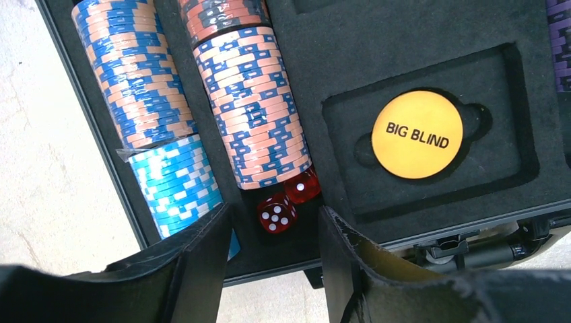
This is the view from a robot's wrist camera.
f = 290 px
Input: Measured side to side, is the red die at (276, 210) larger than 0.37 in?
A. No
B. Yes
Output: B
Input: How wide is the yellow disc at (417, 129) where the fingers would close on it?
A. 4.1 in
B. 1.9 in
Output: B
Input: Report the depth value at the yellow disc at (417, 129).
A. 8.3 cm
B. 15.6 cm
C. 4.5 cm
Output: B
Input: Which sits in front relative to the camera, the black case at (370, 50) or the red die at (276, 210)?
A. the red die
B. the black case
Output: B
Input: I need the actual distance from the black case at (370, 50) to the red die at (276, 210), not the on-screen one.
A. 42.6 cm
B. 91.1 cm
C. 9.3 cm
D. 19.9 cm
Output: C
